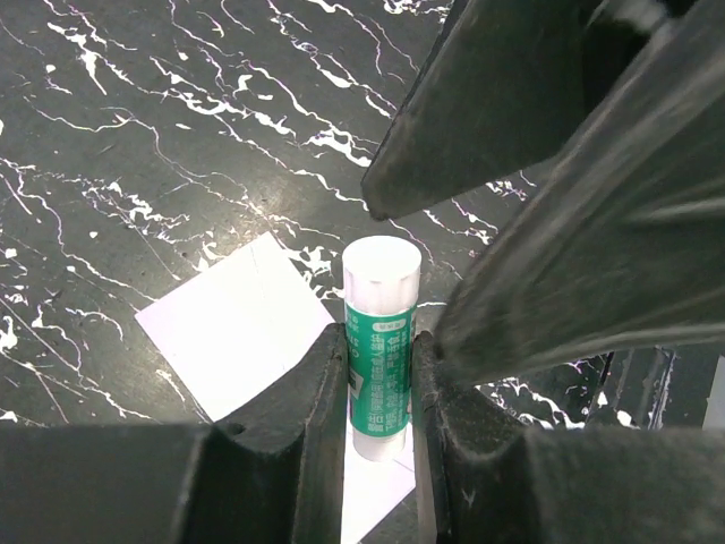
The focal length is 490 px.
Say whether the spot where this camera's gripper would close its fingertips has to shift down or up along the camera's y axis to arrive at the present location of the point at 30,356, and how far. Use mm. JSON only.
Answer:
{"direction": "down", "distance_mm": 34}

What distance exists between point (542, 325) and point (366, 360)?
6.2 centimetres

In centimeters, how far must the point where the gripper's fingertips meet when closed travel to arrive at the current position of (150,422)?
24.3

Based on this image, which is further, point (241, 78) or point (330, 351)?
point (241, 78)

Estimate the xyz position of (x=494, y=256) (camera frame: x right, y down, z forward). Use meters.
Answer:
(0.020, -0.002, 0.075)

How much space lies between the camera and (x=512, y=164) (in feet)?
0.442

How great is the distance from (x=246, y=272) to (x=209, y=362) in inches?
2.70

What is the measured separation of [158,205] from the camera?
1.177 ft

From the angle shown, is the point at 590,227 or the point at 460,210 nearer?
the point at 590,227

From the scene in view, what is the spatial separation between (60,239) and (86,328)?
0.063 meters

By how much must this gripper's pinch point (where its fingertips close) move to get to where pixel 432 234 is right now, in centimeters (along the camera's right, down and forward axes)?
(5.4, -5.1, 26.8)

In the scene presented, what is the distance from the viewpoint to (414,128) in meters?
0.122

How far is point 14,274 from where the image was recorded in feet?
1.065

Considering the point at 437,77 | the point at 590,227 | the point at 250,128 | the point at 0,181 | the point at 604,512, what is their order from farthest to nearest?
the point at 250,128, the point at 0,181, the point at 437,77, the point at 590,227, the point at 604,512

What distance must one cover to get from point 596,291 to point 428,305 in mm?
326

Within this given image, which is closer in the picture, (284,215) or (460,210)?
(284,215)

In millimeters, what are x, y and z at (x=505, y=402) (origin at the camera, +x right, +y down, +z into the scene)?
(120, 109, 402)

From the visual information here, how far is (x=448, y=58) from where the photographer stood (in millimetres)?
115

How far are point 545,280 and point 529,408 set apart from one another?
0.372 metres

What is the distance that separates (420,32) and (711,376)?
0.446 m

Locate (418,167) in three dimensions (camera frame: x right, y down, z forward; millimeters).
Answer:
(15, -27, 128)

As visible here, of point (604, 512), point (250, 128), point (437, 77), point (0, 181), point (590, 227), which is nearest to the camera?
point (604, 512)

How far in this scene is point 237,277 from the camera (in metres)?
0.361

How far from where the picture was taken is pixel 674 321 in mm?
79

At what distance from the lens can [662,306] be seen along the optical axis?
7.9 cm

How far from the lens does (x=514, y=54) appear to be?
118 millimetres

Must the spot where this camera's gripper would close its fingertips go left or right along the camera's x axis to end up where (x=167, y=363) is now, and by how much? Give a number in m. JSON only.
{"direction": "left", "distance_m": 0.138}
